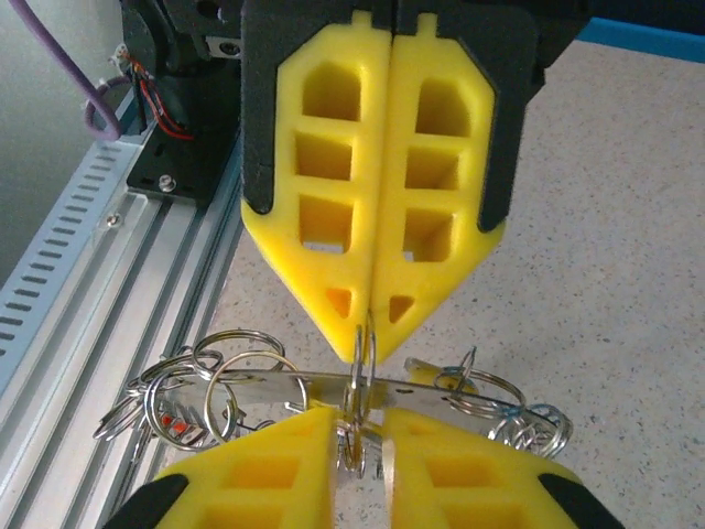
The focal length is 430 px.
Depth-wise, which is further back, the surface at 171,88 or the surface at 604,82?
surface at 604,82
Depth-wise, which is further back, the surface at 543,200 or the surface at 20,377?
surface at 543,200
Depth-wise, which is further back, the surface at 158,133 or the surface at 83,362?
surface at 158,133
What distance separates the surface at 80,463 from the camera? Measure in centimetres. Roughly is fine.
26
